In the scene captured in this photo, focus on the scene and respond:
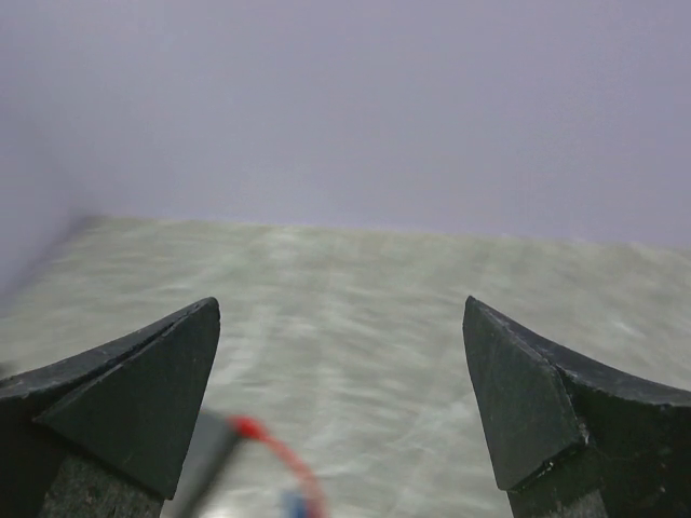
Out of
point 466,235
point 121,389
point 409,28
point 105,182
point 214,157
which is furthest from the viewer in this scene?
point 105,182

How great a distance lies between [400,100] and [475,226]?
0.693ft

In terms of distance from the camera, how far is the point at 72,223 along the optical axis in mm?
806

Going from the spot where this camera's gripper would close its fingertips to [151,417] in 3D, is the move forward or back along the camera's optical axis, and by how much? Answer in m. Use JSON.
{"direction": "back", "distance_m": 0.048}

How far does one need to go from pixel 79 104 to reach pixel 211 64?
9.79 inches

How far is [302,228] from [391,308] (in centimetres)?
22.1

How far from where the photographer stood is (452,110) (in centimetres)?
49.5

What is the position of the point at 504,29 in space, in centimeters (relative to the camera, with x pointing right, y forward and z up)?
(15.2, 42.3, 22.8)

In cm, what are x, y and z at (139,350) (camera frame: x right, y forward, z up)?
(-4.9, 9.7, -2.1)

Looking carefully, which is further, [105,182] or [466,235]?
[105,182]

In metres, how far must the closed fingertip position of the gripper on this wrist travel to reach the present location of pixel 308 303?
0.411

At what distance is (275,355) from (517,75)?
414mm

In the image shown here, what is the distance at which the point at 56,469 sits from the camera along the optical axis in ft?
0.229

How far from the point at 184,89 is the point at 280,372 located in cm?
39.1

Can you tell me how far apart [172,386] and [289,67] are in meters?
0.472

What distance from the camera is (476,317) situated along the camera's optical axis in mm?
132

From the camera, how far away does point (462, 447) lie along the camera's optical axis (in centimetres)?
39.3

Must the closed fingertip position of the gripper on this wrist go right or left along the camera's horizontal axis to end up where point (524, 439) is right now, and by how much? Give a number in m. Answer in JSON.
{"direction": "right", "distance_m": 0.044}

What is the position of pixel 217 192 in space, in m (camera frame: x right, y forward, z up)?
(-0.218, 0.682, 0.103)

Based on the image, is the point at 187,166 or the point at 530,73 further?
the point at 187,166

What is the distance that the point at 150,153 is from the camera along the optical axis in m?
0.660

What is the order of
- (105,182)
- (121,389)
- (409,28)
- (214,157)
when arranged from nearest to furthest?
(121,389) → (409,28) → (214,157) → (105,182)

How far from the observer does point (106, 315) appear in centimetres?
60.6

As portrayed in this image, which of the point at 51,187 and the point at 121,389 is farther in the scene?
the point at 51,187

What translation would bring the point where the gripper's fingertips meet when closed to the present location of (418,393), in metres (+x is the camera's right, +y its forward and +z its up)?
(0.072, 0.289, -0.123)

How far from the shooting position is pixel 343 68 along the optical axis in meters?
0.490

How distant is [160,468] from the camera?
0.105 meters
